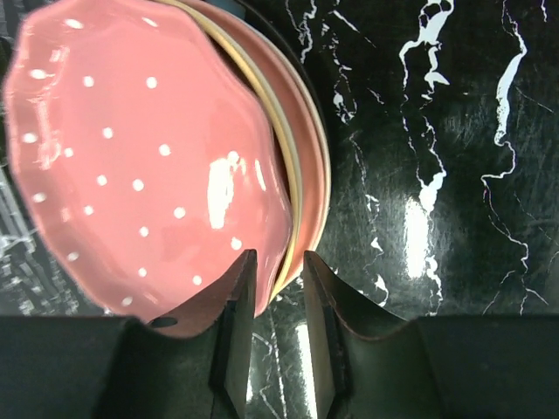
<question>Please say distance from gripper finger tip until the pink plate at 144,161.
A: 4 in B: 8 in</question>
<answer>A</answer>
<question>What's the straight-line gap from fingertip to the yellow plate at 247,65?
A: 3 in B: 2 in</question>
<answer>A</answer>
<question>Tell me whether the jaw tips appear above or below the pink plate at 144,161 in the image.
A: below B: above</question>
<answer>A</answer>
